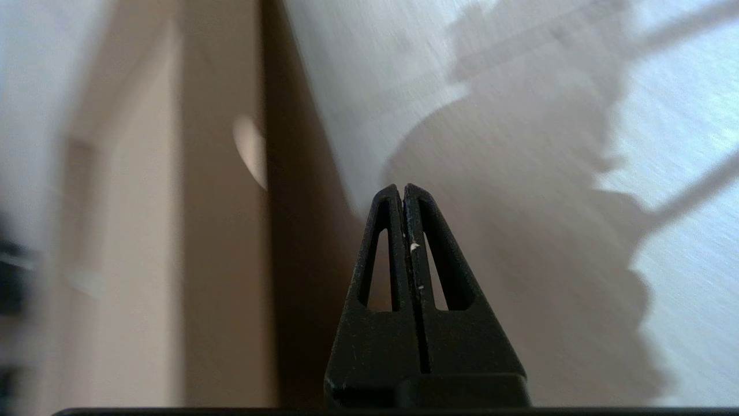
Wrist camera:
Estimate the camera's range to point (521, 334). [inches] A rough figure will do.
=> Roughly 7in.
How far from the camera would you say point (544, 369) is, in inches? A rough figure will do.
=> I'd estimate 7in.
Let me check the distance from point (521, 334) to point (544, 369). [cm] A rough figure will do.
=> Around 2cm.
